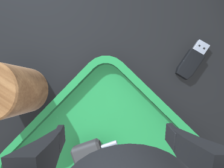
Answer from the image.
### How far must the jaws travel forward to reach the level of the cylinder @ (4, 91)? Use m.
~0.008 m

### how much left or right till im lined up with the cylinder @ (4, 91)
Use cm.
left: 9.1 cm

